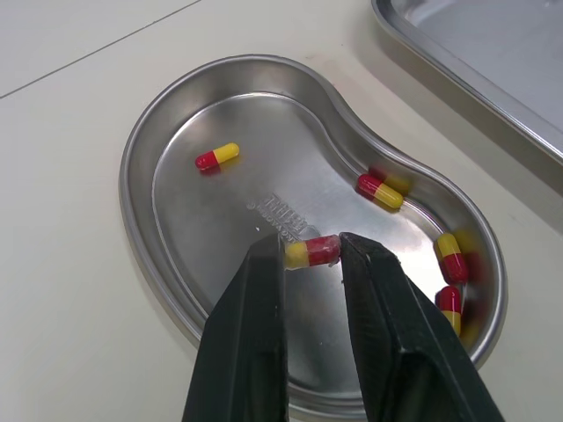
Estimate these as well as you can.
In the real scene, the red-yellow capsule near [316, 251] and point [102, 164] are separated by 14.6 cm, point to point.
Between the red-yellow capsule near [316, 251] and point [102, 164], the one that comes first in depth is the red-yellow capsule near [316, 251].
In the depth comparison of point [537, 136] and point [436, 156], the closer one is point [537, 136].
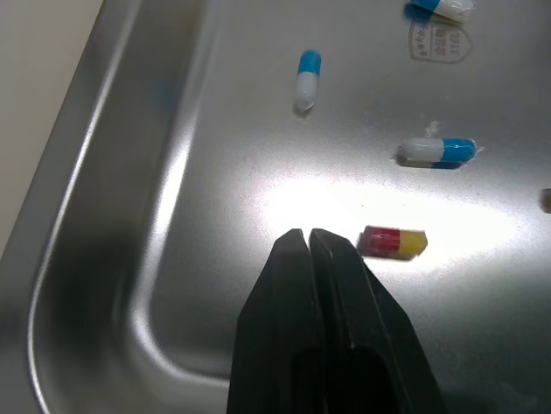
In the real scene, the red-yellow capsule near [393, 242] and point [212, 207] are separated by 5.6 cm, point to point.
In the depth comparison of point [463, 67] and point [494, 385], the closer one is point [494, 385].
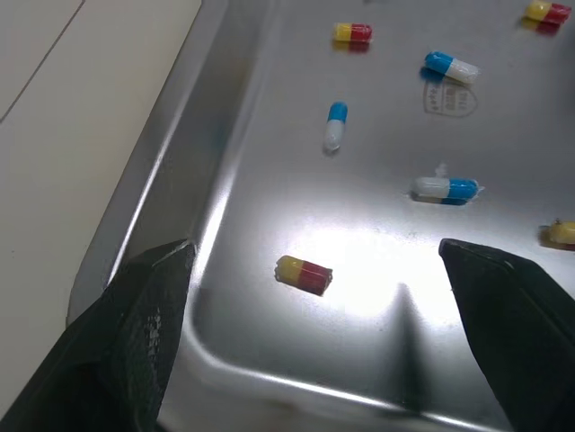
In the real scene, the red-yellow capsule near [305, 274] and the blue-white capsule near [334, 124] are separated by 6.4 cm, point to point.
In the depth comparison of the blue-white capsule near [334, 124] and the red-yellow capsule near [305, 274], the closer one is the red-yellow capsule.
